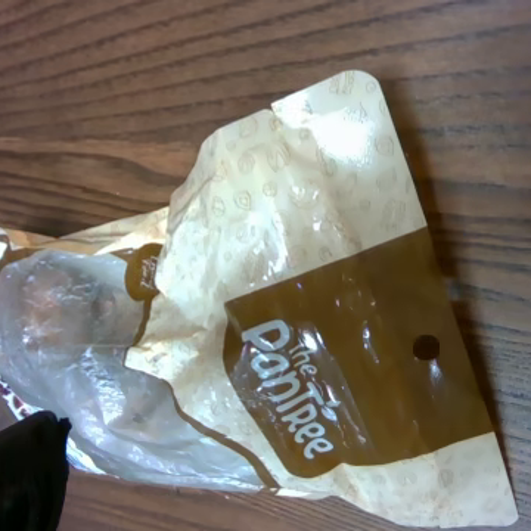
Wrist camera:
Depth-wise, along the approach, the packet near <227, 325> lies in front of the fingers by 0.05 m.
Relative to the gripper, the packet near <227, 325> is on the left.
